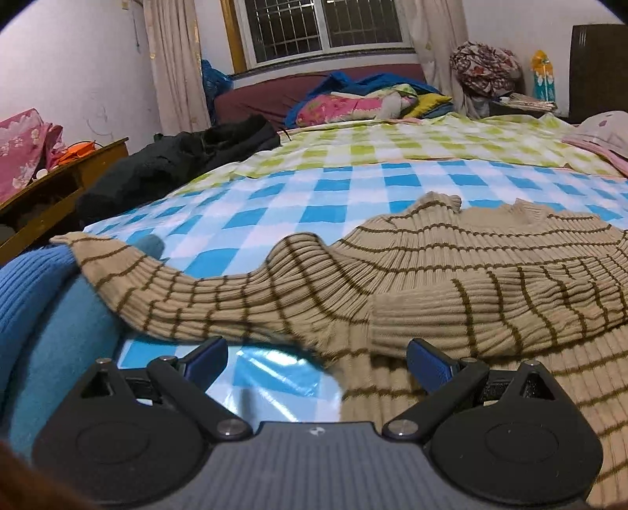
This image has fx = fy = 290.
- distance camera to the point at (x=274, y=93): 1859 millimeters
- distance camera to the point at (x=375, y=46): 1725 millimeters
- distance camera to the point at (x=167, y=103): 1806 millimeters
- distance camera to the point at (x=69, y=296): 188 millimeters
